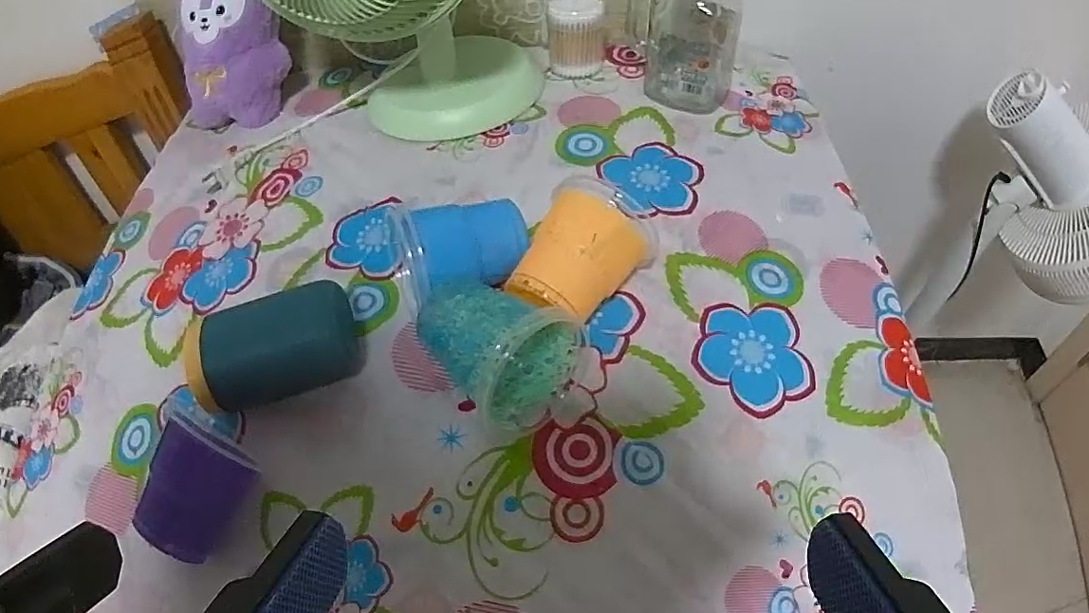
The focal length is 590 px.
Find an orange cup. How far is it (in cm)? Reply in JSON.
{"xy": [593, 238], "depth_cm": 34.1}
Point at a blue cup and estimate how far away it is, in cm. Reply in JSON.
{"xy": [456, 243], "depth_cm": 34.4}
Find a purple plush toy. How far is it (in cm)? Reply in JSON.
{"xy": [235, 54], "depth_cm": 45.8}
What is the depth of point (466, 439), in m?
0.337
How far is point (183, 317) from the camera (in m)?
0.393
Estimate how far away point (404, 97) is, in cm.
49.6
